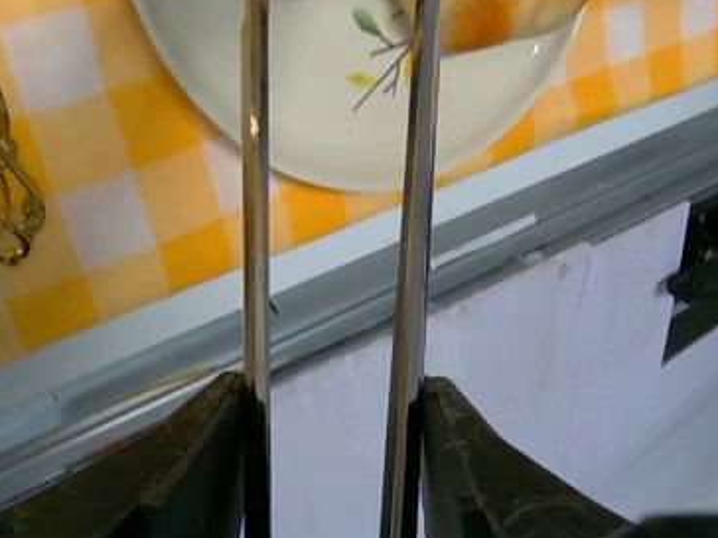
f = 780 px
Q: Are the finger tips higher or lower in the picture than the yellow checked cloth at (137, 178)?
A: Lower.
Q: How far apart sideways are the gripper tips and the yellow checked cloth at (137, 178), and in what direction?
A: 2.7 inches left.
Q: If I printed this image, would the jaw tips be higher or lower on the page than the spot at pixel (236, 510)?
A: Higher.
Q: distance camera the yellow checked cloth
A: 9.9 inches.
